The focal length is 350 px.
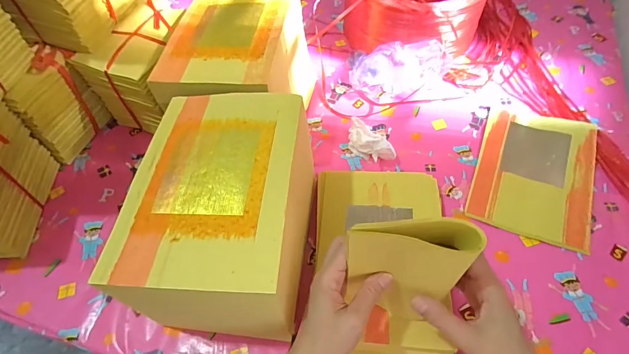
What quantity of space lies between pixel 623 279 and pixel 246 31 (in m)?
0.59

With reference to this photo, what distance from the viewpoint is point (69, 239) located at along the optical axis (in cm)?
49.9

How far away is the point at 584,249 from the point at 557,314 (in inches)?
4.09

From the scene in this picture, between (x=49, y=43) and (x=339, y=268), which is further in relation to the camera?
(x=49, y=43)

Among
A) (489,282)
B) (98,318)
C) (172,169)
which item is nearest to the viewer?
(489,282)

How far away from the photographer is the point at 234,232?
1.057 ft

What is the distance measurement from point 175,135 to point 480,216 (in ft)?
1.35

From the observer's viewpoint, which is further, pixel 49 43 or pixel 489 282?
pixel 49 43

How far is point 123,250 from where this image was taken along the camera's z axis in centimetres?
31.7

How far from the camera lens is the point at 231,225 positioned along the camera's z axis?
32.6 centimetres

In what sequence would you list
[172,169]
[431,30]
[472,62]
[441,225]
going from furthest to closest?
1. [472,62]
2. [431,30]
3. [172,169]
4. [441,225]

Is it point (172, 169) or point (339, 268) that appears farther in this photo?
point (172, 169)

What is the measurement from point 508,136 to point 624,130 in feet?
0.65

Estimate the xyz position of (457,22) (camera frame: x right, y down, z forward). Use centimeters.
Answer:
(25.9, -27.8, 62.7)

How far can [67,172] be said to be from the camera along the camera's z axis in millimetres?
565

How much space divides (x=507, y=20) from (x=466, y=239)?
640 mm

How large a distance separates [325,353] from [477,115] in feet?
1.55

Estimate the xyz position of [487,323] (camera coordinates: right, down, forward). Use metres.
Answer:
(0.152, 0.129, 0.302)

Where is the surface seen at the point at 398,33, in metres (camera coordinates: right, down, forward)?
(0.152, -0.257, 0.628)

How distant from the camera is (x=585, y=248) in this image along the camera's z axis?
17.50 inches

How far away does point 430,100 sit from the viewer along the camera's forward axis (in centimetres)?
62.0

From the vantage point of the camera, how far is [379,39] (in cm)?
65.7

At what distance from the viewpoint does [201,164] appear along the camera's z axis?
14.40 inches
